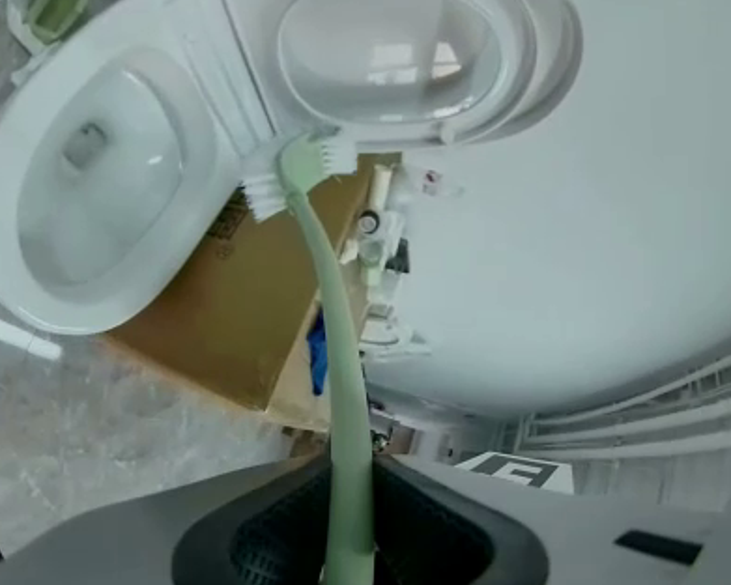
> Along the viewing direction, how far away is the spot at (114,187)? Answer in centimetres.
About 43.8 cm.
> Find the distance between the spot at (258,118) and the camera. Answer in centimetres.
About 49.5 cm.
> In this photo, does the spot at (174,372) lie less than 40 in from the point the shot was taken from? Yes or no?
Yes.
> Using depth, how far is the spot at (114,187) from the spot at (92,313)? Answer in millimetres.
About 307 mm.
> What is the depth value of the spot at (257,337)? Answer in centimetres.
About 43.1 cm.
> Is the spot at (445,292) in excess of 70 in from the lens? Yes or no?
No.
